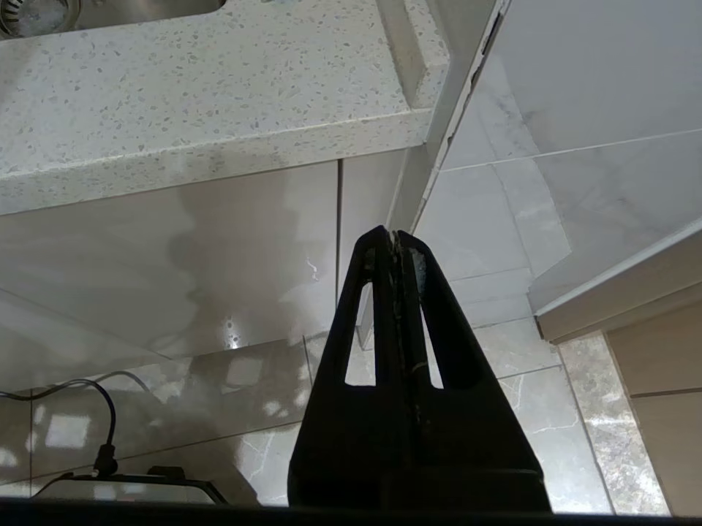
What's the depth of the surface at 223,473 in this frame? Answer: 95.5 centimetres
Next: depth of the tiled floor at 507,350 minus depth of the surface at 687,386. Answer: 18.8 centimetres
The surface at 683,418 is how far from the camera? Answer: 81.4 centimetres
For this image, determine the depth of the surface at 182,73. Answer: 27.9 centimetres
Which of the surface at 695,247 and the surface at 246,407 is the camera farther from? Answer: The surface at 246,407
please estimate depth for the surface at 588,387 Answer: 95.1 centimetres
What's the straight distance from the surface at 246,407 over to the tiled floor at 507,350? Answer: 54.8 centimetres
